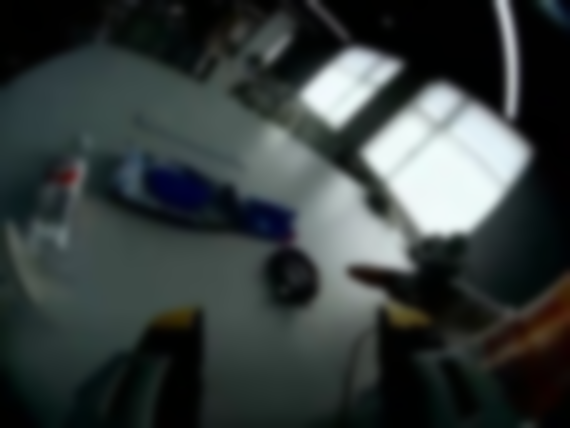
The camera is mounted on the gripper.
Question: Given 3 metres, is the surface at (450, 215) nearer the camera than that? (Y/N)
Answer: Y.

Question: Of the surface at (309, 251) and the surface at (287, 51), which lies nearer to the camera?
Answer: The surface at (309, 251).

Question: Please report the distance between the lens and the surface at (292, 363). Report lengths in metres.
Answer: 0.23 metres.

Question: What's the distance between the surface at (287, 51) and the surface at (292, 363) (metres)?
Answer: 6.34 metres.

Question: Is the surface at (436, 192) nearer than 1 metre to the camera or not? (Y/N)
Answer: N.

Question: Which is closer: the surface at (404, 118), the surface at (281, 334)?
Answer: The surface at (281, 334).

